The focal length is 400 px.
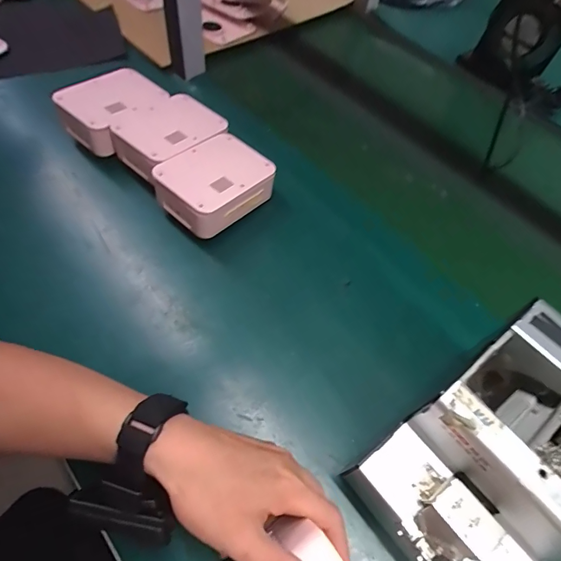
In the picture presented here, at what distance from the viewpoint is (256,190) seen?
0.49m

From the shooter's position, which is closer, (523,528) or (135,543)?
(523,528)

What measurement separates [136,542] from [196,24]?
26.51 inches

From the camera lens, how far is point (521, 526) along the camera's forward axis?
279mm

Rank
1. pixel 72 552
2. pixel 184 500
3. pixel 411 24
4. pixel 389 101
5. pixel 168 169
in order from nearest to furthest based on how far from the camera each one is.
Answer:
pixel 184 500 < pixel 72 552 < pixel 168 169 < pixel 411 24 < pixel 389 101

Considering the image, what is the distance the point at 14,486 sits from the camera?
1.556 ft

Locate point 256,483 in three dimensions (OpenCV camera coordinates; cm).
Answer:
(-1.6, 13.7, 27.0)

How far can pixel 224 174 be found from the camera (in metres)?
0.48

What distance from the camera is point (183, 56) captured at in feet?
2.03

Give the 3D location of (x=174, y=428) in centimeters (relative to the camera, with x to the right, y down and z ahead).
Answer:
(-7.4, 10.4, 28.2)

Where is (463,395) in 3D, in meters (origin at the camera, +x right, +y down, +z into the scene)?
(0.122, 0.076, 0.267)

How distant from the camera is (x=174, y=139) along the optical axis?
0.50 m

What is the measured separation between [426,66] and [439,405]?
1.04 m

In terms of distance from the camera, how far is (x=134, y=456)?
27.0cm

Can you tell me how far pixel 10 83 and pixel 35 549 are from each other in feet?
2.05

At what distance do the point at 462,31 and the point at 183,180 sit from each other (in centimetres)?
90.1

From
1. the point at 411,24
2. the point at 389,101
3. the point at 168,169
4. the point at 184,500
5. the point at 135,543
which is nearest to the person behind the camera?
the point at 184,500

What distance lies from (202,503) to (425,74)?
1.15 metres

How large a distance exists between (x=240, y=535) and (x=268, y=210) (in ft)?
1.29

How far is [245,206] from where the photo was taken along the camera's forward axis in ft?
1.61

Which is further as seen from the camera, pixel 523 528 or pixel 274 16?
pixel 274 16

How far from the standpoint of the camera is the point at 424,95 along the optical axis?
1121 millimetres

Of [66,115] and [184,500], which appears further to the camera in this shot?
[66,115]
